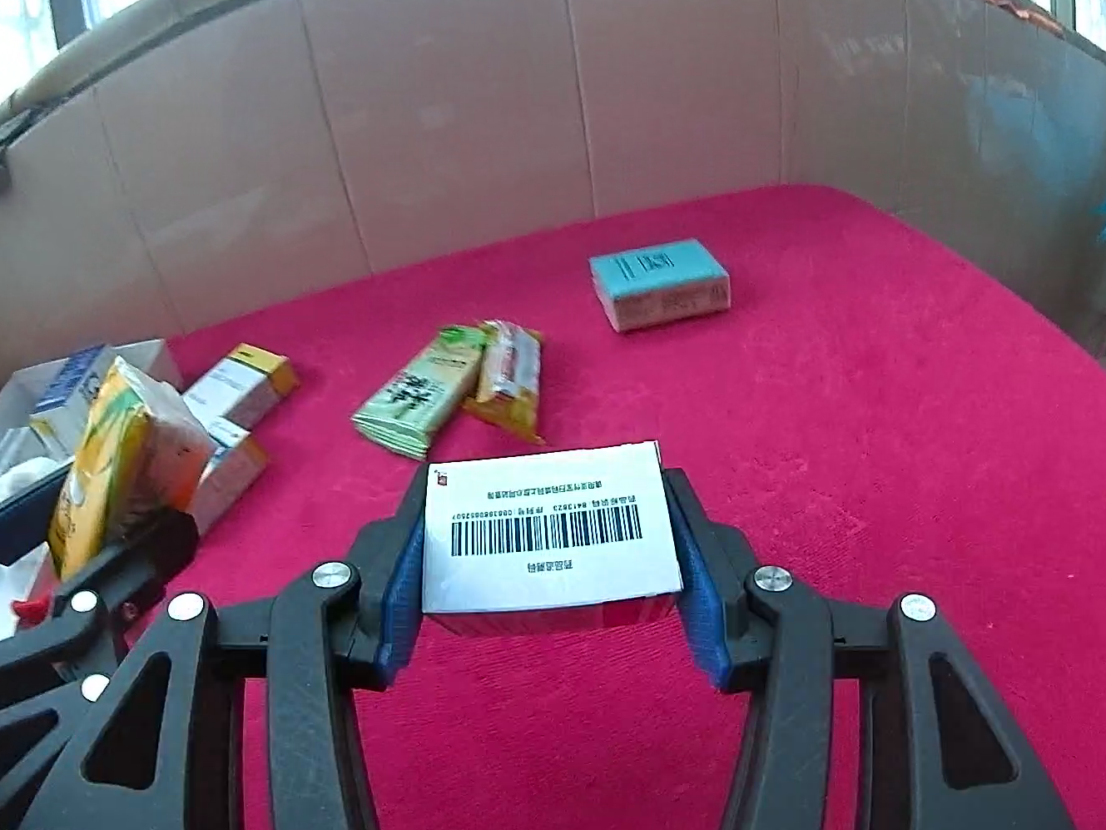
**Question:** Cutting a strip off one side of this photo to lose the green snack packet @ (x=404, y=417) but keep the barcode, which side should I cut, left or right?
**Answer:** Left.

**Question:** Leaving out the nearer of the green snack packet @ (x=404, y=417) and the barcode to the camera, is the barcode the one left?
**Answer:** No.

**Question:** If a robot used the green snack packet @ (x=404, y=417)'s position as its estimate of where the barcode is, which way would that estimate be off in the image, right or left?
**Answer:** Left.

